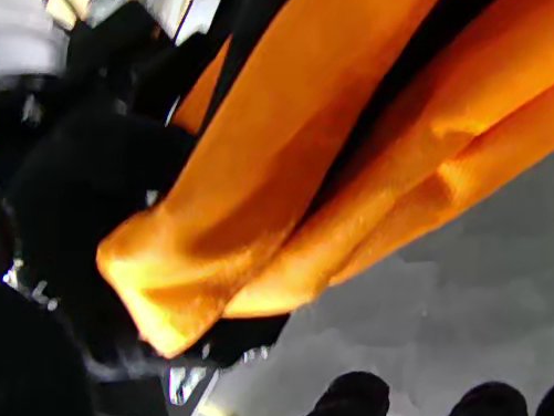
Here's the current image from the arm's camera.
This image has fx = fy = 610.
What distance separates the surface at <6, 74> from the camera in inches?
10.5 in.
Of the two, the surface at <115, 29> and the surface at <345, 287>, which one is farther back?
The surface at <345, 287>.
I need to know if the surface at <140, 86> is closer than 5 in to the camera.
No.
